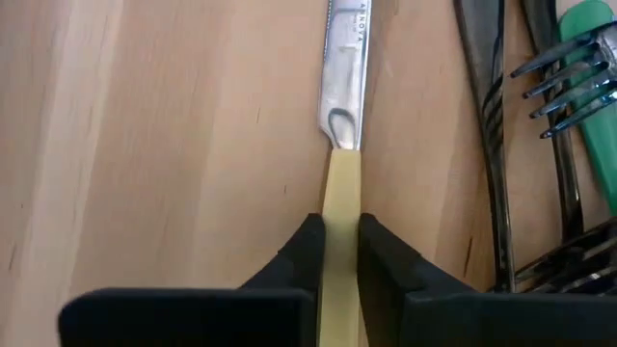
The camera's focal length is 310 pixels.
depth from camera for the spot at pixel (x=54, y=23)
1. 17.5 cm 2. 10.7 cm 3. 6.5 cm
2. 10.7 cm
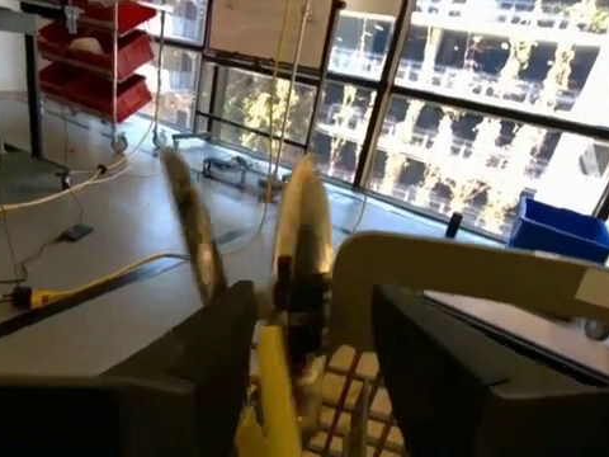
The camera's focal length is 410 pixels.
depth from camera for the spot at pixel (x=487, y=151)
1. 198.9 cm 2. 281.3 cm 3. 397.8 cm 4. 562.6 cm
2. 281.3 cm
